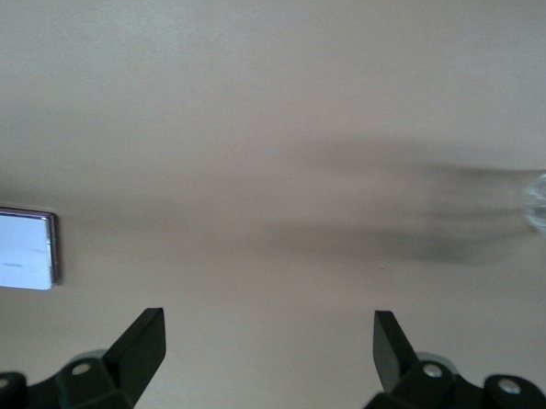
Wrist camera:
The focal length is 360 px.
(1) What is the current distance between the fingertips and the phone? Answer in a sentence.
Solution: Measured at the fingertips, my distance to the phone is 343mm.
